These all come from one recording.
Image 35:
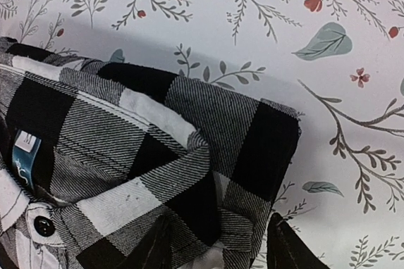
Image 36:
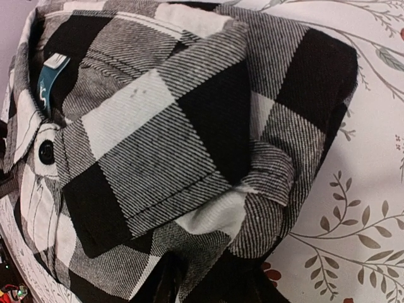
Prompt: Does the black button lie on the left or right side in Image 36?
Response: left

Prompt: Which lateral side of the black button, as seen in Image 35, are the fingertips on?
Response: right

